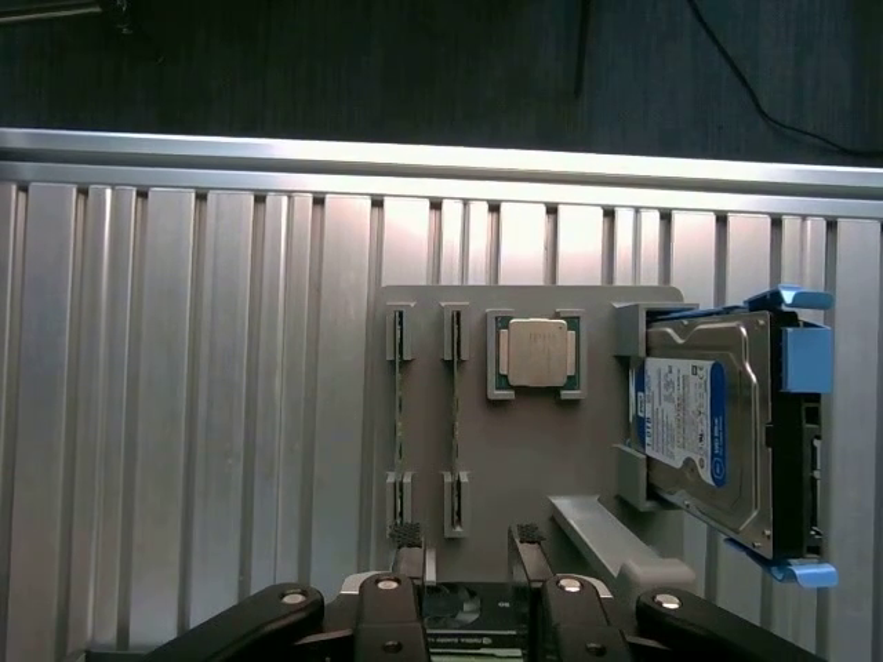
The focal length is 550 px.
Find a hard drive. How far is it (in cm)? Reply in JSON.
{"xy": [727, 440], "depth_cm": 24.3}
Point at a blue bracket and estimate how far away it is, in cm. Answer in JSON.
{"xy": [805, 573], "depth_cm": 20.7}
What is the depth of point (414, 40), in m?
1.250
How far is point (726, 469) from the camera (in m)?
0.245
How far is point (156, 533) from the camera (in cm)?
35.9
